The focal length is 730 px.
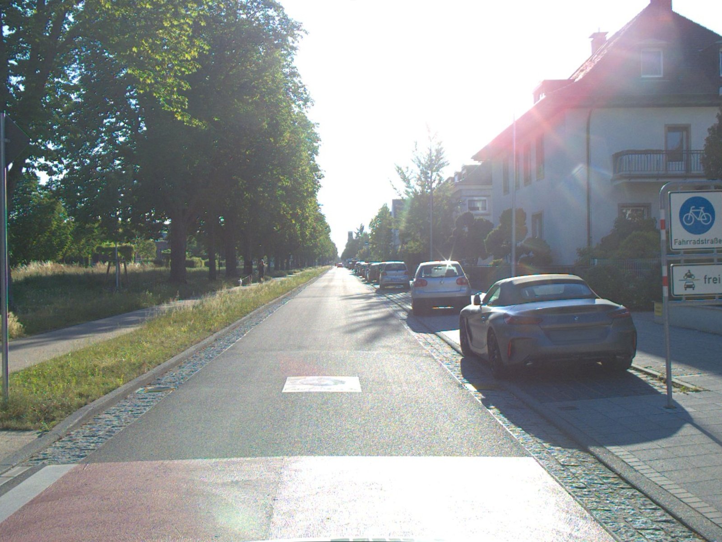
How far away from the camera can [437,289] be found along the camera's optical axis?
21.0 m

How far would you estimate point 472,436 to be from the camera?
6726mm

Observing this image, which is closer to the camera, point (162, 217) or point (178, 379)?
point (178, 379)

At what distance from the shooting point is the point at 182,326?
16.2m

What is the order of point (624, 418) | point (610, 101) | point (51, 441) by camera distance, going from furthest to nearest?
point (610, 101) → point (624, 418) → point (51, 441)

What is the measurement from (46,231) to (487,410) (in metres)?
76.6

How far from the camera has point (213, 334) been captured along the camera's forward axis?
15732mm

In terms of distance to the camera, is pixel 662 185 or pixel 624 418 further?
pixel 662 185

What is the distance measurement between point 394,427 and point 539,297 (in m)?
3.81

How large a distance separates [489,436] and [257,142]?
3380 centimetres

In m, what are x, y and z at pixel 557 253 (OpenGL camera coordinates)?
(8.73, 0.74, -32.57)

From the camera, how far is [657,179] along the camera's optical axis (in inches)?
1182

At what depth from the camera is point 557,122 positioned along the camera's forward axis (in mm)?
32110

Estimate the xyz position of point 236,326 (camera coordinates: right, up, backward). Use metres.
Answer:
(-3.13, -1.33, -18.25)

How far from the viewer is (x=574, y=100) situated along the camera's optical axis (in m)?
30.1

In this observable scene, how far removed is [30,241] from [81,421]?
78719mm

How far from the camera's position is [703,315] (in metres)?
13.6

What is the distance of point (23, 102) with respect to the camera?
1831 centimetres

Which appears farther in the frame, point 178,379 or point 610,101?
point 610,101

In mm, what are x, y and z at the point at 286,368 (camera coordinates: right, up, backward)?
(-1119, -1392, -10875)

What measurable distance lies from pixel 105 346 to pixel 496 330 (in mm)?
6578

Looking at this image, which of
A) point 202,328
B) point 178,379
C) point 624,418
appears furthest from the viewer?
point 202,328

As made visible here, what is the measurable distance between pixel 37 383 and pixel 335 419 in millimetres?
4343
